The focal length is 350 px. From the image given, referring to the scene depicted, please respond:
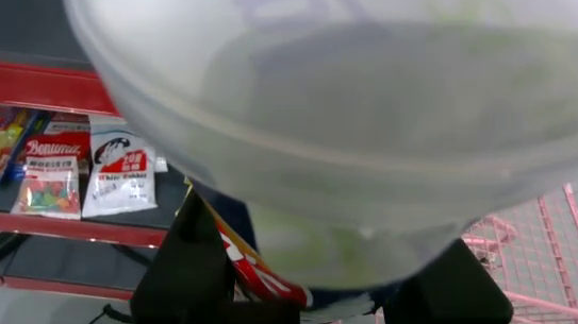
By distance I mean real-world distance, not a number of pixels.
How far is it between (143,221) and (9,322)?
0.70m

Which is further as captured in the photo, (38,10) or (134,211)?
(134,211)

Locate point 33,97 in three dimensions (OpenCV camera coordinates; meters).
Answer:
(-0.227, -0.058, 0.294)

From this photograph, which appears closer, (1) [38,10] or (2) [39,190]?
(1) [38,10]

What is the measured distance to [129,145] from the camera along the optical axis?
663mm

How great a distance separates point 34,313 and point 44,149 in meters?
0.62

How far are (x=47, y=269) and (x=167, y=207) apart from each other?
1.864 ft

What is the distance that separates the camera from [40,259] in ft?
3.13

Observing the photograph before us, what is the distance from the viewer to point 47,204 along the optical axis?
624 millimetres

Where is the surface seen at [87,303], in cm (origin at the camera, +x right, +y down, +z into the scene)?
(-58.9, 41.3, 99.2)

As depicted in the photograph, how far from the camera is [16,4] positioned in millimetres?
323

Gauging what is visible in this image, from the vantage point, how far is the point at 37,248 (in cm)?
96.5

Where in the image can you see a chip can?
(359, 119)

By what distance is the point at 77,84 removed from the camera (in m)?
0.29

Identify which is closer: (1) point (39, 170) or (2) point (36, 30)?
(2) point (36, 30)

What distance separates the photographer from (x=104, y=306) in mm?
983

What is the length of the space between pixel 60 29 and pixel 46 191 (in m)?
0.44

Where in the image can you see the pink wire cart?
(565,257)

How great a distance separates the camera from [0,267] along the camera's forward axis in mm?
935
